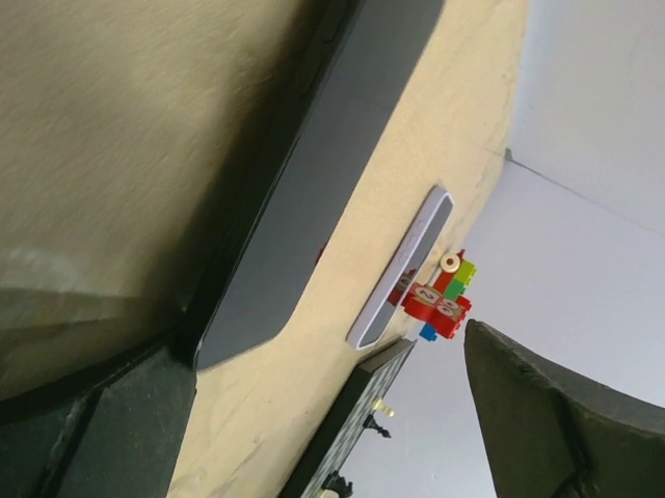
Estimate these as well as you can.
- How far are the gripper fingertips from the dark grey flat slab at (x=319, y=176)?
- 1.9 in
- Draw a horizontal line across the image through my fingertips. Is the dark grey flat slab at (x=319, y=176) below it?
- no
